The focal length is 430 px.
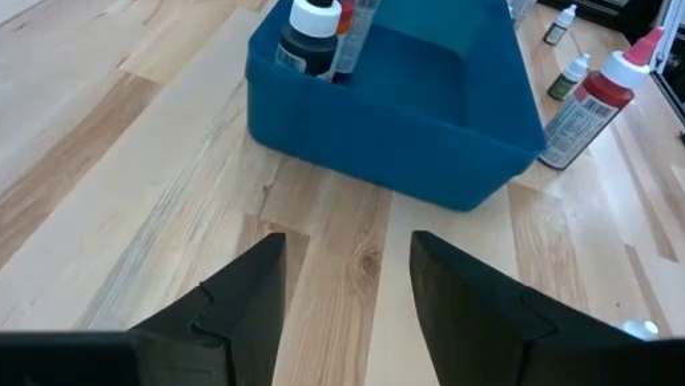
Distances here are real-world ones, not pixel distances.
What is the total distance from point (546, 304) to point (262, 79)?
20.8cm

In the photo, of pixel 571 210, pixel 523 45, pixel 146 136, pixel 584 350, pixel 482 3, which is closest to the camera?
pixel 584 350

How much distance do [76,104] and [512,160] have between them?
0.274 meters

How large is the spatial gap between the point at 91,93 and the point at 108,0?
13.0 cm

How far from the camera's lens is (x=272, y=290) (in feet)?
0.278

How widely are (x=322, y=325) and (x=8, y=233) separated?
0.530 ft

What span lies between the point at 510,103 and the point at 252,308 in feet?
0.970

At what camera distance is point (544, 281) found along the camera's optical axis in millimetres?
286

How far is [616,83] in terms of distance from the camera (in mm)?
315

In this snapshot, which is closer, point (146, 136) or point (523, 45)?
point (146, 136)

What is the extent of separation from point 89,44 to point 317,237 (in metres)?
0.229

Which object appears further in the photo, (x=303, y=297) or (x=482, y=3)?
(x=482, y=3)

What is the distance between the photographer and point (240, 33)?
1.227 feet

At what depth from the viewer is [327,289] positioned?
23.4 centimetres

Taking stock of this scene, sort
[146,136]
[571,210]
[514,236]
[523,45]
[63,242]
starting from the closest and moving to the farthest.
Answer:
[63,242] < [146,136] < [514,236] < [571,210] < [523,45]

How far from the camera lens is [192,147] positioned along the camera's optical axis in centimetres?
27.1

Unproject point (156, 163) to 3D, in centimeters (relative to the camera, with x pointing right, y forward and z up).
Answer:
(-11.4, 25.4, 1.8)

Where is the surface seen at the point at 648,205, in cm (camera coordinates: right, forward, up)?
(25.7, 37.9, -1.0)

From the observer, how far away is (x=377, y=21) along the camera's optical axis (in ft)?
1.508

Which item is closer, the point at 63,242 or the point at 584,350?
the point at 584,350

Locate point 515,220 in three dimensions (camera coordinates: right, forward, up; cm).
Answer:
(12.2, 31.6, -1.9)

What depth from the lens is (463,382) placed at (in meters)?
0.079

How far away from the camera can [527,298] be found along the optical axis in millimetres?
72
